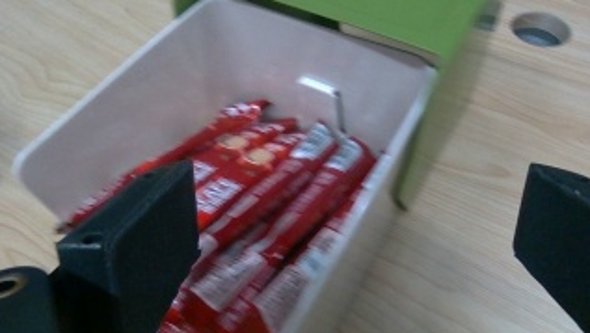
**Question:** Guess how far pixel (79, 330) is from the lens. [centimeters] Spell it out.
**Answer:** Six centimetres

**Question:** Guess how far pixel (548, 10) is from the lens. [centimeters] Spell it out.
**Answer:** Thirty-six centimetres

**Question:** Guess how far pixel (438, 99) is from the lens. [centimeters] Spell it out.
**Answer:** Seventeen centimetres

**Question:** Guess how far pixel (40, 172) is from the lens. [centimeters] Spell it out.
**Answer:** Eighteen centimetres

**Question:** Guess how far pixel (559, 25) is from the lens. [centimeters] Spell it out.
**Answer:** Thirty-six centimetres

